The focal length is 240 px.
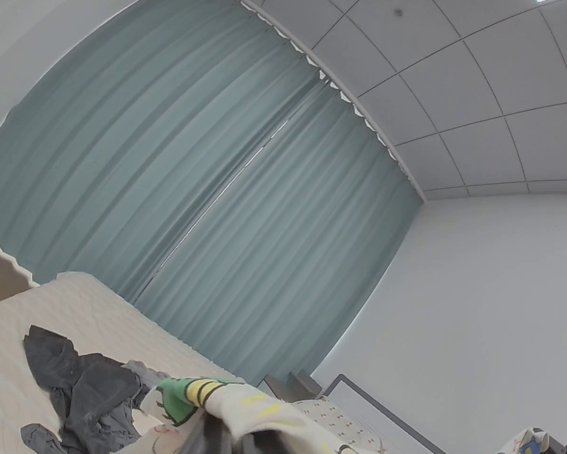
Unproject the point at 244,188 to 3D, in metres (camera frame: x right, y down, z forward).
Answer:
(-0.275, -0.286, 1.792)

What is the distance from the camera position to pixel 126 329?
889 mm

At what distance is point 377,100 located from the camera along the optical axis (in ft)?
7.03

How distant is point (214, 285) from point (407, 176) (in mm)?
2289

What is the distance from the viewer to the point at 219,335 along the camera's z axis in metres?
1.66

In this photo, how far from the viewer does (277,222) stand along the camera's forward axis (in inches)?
74.74

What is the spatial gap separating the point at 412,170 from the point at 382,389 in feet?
6.92

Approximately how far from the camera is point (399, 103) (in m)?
2.02

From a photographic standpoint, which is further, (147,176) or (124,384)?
(147,176)

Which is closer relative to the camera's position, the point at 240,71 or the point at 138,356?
the point at 138,356

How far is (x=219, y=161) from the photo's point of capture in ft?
5.62

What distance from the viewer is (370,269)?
2.32 meters

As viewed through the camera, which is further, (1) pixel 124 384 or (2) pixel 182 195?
(2) pixel 182 195

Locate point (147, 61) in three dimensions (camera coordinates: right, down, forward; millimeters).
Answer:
(-937, -1292, 1505)

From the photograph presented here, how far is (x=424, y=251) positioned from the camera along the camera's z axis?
7.264 feet

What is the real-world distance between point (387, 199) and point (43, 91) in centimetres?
309.1

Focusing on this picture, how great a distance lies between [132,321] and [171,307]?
0.51m

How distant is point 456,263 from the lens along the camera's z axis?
1858 mm

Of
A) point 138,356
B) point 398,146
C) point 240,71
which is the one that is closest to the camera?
point 138,356

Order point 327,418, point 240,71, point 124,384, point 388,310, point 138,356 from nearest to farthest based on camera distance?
point 124,384
point 138,356
point 327,418
point 240,71
point 388,310

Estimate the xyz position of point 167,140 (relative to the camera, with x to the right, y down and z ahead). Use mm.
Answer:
(-777, -627, 1560)

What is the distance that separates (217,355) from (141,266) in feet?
2.92

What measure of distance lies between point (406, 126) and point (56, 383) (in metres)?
2.79
